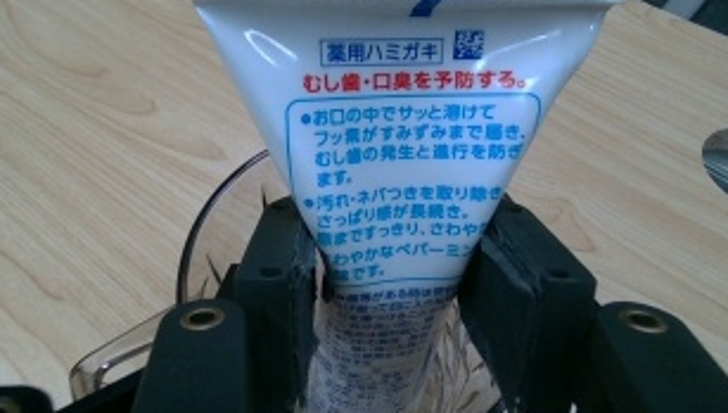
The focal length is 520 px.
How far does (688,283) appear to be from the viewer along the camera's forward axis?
21.8 centimetres

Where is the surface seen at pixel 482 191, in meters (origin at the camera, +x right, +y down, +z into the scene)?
(0.019, -0.002, 0.086)

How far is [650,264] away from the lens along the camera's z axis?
0.222 metres

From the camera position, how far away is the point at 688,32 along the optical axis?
0.301 metres

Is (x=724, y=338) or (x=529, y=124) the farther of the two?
(x=724, y=338)

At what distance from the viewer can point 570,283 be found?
0.073 meters

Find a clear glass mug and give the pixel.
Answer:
[205,229]

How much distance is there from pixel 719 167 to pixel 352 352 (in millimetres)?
246

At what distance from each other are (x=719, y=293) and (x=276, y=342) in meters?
0.215

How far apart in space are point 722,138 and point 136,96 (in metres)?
0.301

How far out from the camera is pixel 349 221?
0.085 meters

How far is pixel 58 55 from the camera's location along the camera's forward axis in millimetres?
282

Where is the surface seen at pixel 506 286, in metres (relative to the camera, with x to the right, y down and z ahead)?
(0.022, 0.013, 0.081)

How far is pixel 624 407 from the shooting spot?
2.39 inches

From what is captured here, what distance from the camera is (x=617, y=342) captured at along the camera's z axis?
0.067 meters

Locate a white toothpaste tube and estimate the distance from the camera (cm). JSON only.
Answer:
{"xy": [406, 148], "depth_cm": 8.2}

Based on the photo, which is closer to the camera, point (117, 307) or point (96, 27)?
point (117, 307)

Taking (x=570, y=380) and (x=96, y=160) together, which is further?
(x=96, y=160)
